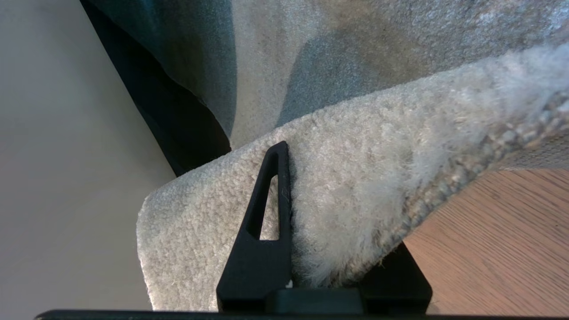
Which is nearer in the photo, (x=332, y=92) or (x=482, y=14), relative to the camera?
(x=482, y=14)

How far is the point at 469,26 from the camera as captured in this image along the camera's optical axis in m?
0.177

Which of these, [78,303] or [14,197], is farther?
[78,303]

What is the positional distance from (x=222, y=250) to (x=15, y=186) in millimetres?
206

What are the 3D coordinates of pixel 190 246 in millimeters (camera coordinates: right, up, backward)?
(-55, -52, -169)

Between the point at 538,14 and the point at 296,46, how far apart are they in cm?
18.8

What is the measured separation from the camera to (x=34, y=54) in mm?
216

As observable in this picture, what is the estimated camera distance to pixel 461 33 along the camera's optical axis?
0.182m

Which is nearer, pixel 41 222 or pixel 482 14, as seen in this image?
pixel 482 14

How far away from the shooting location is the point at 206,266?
6.15 inches

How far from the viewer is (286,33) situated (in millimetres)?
289

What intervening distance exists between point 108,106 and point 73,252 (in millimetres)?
165

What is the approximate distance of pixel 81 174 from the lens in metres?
0.281

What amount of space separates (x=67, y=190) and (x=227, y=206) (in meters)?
0.211

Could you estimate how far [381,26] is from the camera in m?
0.216

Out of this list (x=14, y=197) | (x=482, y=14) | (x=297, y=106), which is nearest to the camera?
(x=482, y=14)

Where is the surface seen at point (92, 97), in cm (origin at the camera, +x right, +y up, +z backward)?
(-17.8, 5.8, -26.4)

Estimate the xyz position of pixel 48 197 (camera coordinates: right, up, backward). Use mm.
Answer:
(-215, -35, -260)

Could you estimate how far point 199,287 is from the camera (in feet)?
0.503

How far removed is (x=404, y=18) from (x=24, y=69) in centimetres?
28.3

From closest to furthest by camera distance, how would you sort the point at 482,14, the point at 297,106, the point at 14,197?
the point at 482,14, the point at 14,197, the point at 297,106

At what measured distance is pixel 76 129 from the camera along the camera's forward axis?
0.860 feet

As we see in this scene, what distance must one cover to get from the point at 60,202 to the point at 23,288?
89mm
